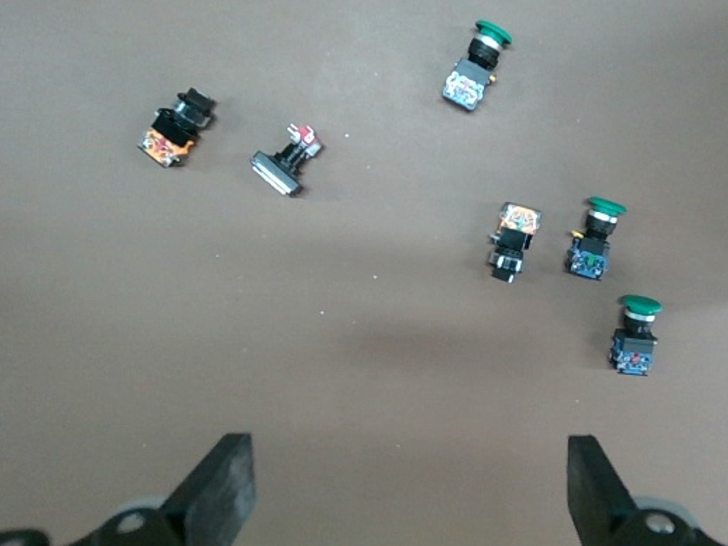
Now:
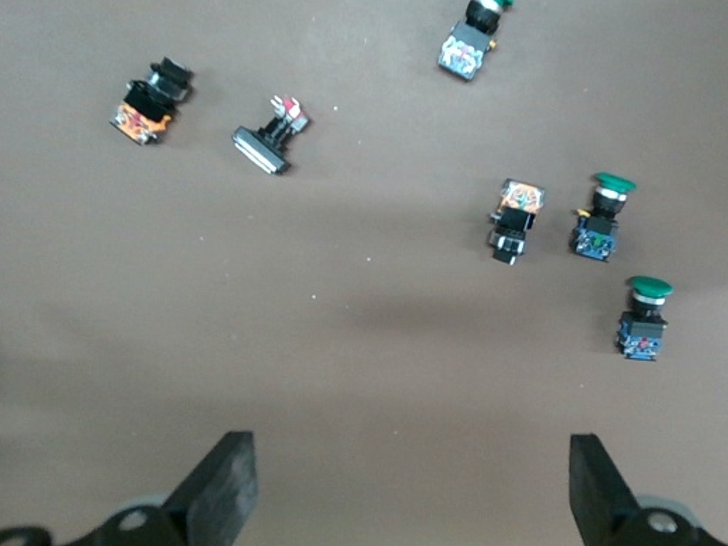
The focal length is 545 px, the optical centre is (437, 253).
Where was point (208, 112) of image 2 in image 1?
[228, 138]
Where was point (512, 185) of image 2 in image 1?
[511, 208]
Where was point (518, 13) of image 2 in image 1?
[516, 51]
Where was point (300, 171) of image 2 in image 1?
[312, 194]
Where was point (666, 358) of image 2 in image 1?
[658, 373]
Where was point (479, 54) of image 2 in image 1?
[480, 87]
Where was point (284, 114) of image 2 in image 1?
[299, 140]
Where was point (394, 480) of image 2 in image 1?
[396, 493]
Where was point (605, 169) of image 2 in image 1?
[597, 193]
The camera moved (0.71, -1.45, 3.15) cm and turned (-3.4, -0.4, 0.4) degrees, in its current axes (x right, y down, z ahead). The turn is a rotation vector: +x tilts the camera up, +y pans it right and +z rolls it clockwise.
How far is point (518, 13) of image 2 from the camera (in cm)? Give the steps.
Same point in image 1: (516, 51)
Lens distortion: small
Corrected for the turn = (516, 51) rotated by (3.4, 0.4, -0.4) degrees = (520, 13)
Parallax in x = 520 − 518 = 2 px, too small to triangulate
Depth by eye ≈ 48.3 cm
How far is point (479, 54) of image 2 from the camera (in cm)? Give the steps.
Same point in image 1: (480, 87)
Lens distortion: small
Corrected for the turn = (480, 87) rotated by (3.4, 0.4, -0.4) degrees = (483, 51)
Parallax in x = 483 − 479 = 4 px, too small to triangulate
Depth by eye ≈ 46.7 cm
